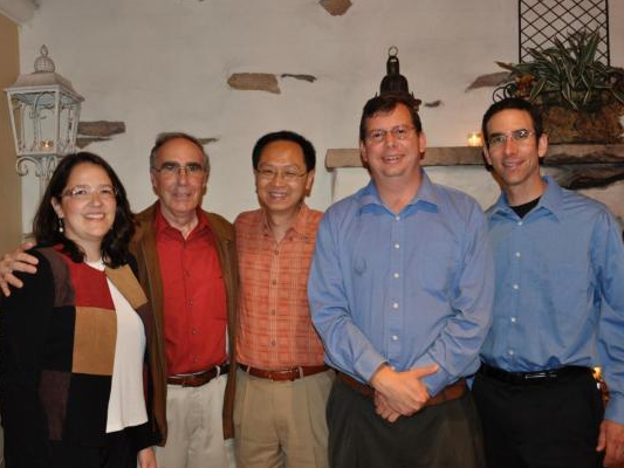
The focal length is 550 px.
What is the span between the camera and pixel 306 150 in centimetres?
202

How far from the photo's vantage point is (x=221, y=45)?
295cm

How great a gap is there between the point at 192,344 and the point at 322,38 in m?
1.81

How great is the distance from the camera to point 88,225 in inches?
59.6

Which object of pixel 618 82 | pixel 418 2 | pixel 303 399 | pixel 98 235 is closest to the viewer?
pixel 98 235

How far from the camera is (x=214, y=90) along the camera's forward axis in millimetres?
2944

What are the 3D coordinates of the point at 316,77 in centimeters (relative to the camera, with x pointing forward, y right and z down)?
(292, 2, -82)

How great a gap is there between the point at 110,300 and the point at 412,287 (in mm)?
846

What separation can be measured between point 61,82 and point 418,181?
1.94 meters

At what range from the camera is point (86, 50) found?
2.97 m

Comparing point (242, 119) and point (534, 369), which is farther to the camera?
point (242, 119)

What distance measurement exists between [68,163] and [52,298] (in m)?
0.40

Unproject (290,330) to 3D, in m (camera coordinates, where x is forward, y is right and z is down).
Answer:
(1.86, -0.07, 0.32)

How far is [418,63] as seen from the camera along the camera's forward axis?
2.91 meters

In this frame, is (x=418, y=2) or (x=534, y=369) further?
(x=418, y=2)

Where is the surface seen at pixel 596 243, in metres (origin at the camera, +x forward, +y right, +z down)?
(1.69, 0.86, 0.03)

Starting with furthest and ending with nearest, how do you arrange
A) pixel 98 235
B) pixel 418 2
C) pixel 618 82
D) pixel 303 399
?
pixel 418 2 → pixel 618 82 → pixel 303 399 → pixel 98 235

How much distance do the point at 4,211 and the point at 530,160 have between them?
8.12 ft

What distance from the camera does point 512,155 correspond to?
5.66 feet

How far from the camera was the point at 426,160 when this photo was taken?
245cm

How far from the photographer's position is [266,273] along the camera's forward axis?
6.30ft

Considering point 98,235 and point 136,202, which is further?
point 136,202

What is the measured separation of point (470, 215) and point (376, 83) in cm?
146
